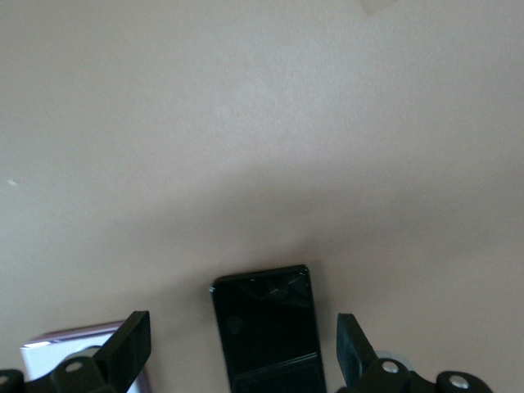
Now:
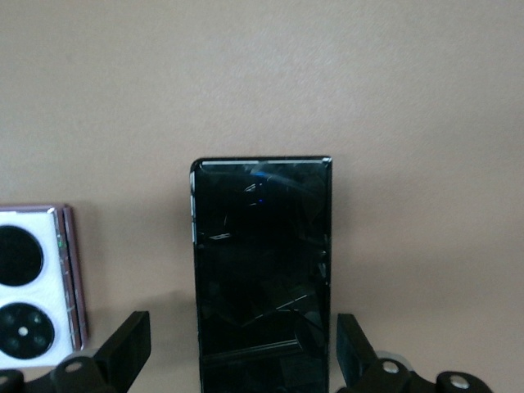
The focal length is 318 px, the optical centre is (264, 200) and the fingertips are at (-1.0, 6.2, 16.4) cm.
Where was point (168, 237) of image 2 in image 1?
[200, 338]
